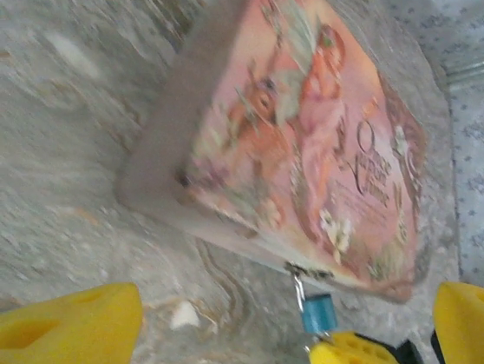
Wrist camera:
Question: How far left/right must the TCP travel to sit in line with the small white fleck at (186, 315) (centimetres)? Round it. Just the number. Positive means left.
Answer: 7

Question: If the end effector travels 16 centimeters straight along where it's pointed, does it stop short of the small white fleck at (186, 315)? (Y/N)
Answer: N

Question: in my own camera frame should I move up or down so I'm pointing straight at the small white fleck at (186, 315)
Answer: down

